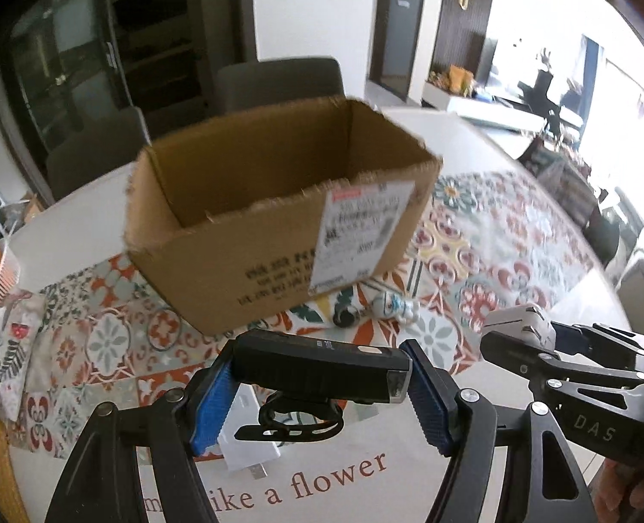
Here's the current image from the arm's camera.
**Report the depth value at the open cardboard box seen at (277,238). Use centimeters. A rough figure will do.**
About 17 cm.

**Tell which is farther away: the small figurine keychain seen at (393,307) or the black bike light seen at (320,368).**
It's the small figurine keychain.

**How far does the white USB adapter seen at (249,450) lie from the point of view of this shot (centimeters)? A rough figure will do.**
Estimated at 18 cm.

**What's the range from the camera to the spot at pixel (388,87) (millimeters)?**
Around 2838 mm.

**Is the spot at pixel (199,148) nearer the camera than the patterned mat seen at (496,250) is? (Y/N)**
Y

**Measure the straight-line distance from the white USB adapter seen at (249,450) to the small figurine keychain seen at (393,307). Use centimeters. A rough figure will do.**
Close to 19 cm.

